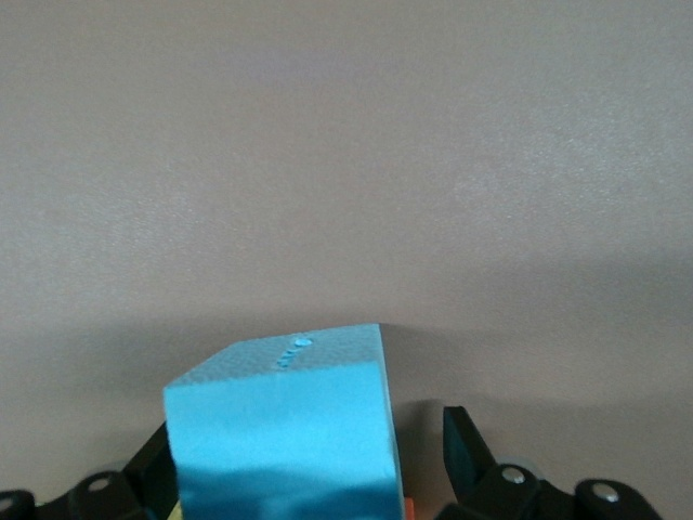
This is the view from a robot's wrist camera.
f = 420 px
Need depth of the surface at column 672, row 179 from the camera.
15.3 cm.
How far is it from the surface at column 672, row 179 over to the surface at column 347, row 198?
12.1 cm.
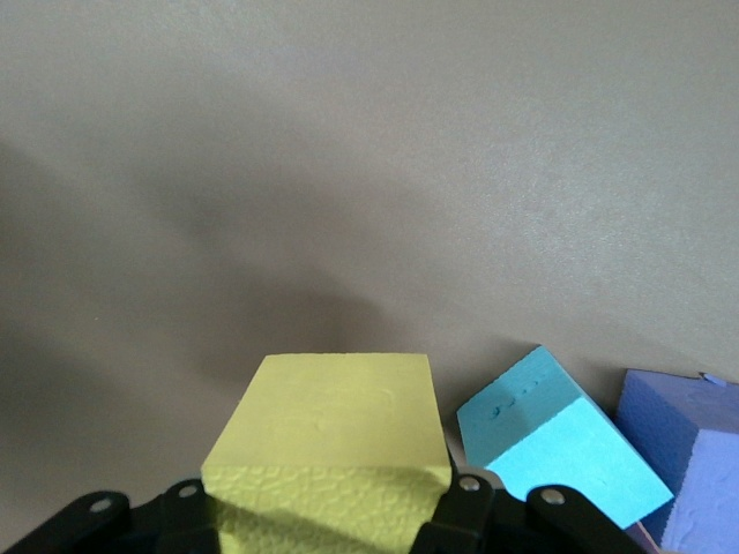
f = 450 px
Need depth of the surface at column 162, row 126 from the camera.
22.8 cm.
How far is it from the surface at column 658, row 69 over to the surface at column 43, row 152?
31.0 cm.
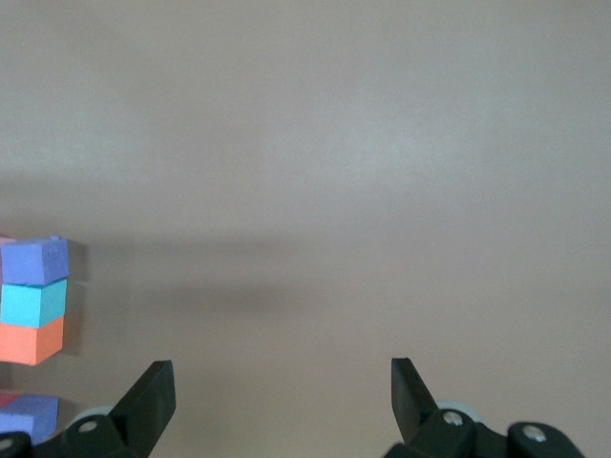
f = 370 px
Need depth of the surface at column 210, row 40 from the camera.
54.9 cm.
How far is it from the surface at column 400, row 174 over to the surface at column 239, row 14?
33.8 cm.
